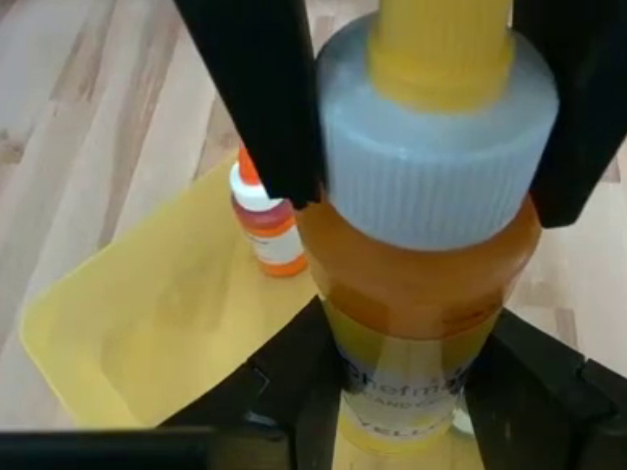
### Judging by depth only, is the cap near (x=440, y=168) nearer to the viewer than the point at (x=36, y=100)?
Yes

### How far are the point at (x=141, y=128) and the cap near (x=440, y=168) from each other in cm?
39.8 centimeters or so.

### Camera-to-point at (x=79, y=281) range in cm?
30.4 centimeters from the camera.

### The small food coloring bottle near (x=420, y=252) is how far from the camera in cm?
The depth is 6.1 centimeters.

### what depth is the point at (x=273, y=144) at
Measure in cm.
I'd say 5.7 centimeters.

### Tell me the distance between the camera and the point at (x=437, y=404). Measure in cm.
Roughly 9.3 centimeters from the viewpoint.

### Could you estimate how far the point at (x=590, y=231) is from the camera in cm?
33.8 centimeters.

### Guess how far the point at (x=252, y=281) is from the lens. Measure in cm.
Roughly 34.6 centimeters from the viewpoint.

